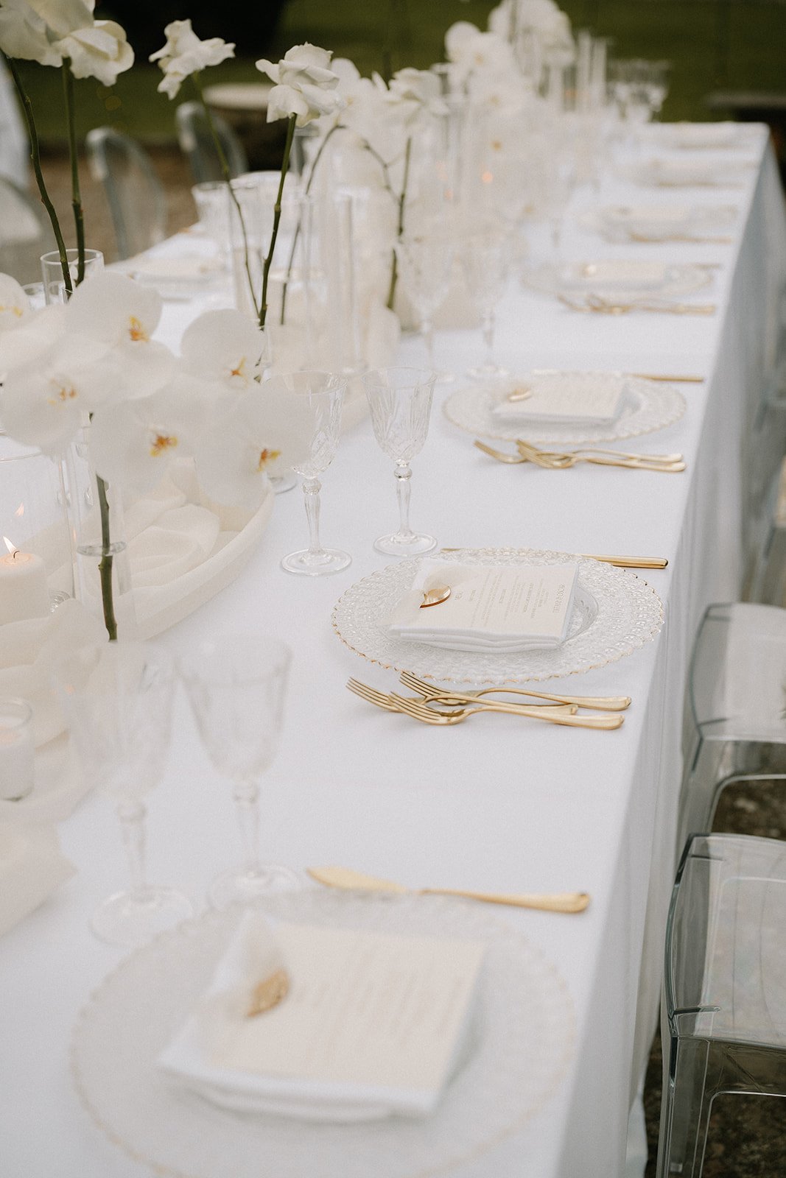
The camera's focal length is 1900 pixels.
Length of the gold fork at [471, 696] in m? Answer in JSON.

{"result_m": 0.20}

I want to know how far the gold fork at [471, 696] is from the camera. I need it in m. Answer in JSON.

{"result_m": 1.63}

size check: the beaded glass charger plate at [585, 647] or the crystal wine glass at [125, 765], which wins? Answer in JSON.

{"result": "beaded glass charger plate"}

